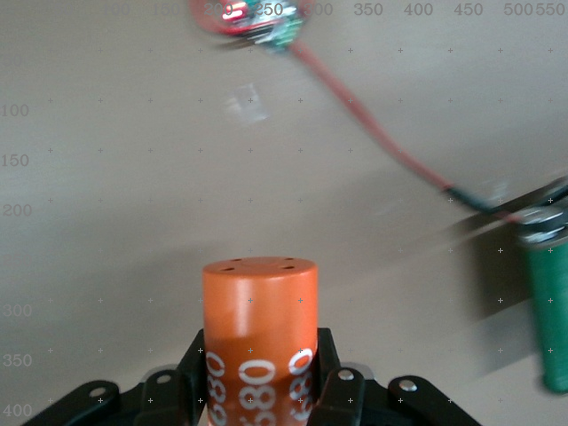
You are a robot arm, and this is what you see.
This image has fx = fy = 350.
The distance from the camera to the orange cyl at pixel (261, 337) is 118 mm.
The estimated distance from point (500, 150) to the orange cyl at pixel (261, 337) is 317 mm.
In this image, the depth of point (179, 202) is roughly 274 mm.
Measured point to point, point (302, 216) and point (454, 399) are 278 mm apart.
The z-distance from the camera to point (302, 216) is 299 mm.
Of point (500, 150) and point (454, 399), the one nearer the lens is point (500, 150).
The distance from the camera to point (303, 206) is 297 mm.
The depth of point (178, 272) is 285 mm.
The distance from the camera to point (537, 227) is 274 mm.
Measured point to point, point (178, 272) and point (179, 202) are 60 mm apart.
